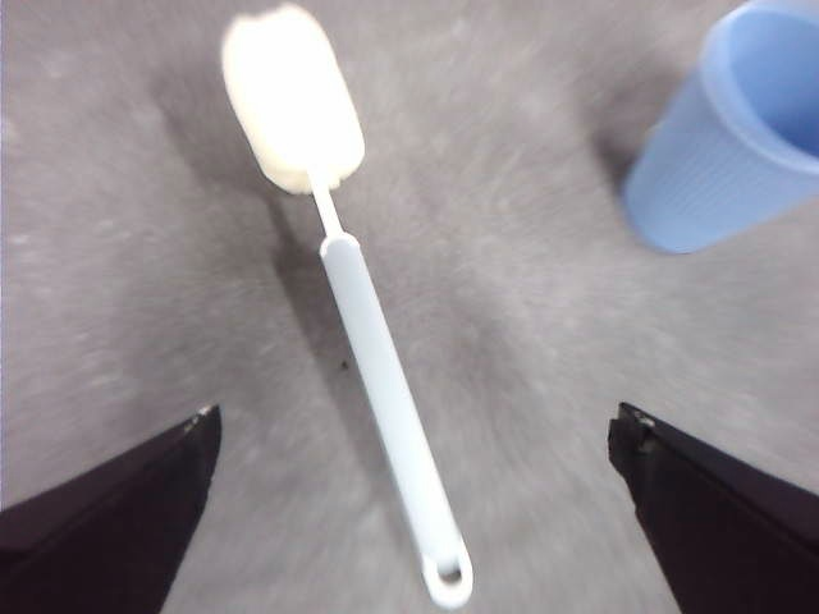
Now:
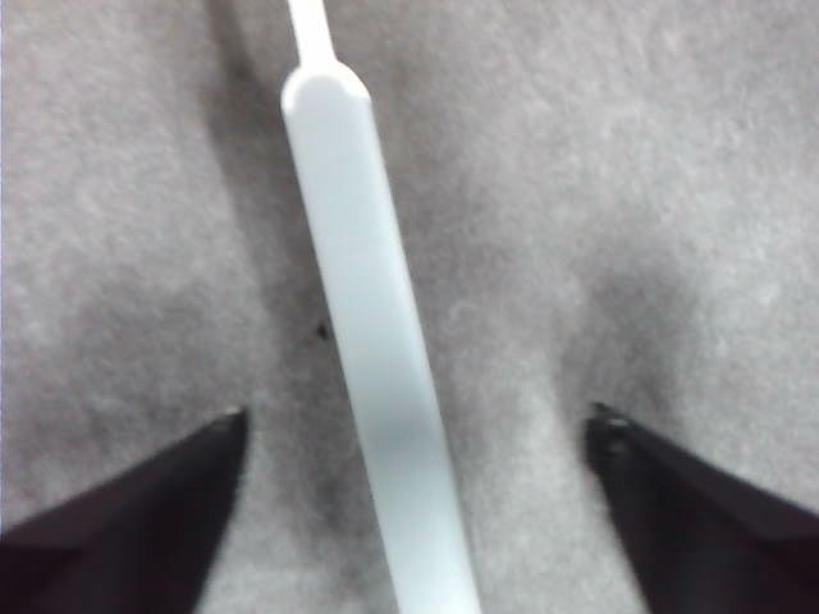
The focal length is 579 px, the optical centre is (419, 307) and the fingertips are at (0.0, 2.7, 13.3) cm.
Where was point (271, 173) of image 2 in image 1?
[311, 287]
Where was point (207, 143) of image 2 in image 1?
[276, 276]
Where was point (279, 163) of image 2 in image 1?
[315, 282]
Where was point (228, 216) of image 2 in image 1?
[290, 311]
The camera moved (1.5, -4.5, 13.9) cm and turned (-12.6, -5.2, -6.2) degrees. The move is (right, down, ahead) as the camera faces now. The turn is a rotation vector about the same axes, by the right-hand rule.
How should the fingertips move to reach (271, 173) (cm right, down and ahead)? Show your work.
In image 1: (311, 287)
Lens distortion: small
Without the rotation = (311, 287) rotated by (12.6, 5.2, 6.2) degrees = (372, 149)
Shift in x = 372 - 271 = 101 px
Pixels from centre = 372 - 419 = -47 px
Depth = (focal length * move right - pixels from centre * move ahead) / shift = (579 * 1.5 - (-47) * 13.9) / 101 = (868.5 - (-653.3)) / 101 = 1521.8 / 101 = 15.1 cm
Right of the camera = (x - centre x) * depth / focal length = (271 - 419) * 15.1 / 579 = -3.9 cm
Down from the camera = (y - centre y) * depth / focal length = (173 - 307) * 15.1 / 579 = -3.5 cm
From the fingertips = (right, down, depth) - fingertips = (-3.9, -3.5, 15.1) - (0.0, 2.7, 13.3) = (-3.9, -6.2, 1.8) cm
Would closing now pinch that exact spot? no
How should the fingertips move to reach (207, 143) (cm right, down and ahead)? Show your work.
In image 1: (276, 276)
Lens distortion: small
Without the rotation = (276, 276) rotated by (12.6, 5.2, 6.2) degrees = (338, 134)
Shift in x = 338 - 207 = 131 px
Pixels from centre = 338 - 419 = -81 px
Depth = (focal length * move right - pixels from centre * move ahead) / shift = (579 * 1.5 - (-81) * 13.9) / 131 = (868.5 - (-1125.9)) / 131 = 1994.4 / 131 = 15.2 cm
Right of the camera = (x - centre x) * depth / focal length = (207 - 419) * 15.2 / 579 = -5.6 cm
Down from the camera = (y - centre y) * depth / focal length = (143 - 307) * 15.2 / 579 = -4.3 cm
From the fingertips = (right, down, depth) - fingertips = (-5.6, -4.3, 15.2) - (0.0, 2.7, 13.3) = (-5.6, -7.0, 1.9) cm
Would closing now pinch that exact spot? no
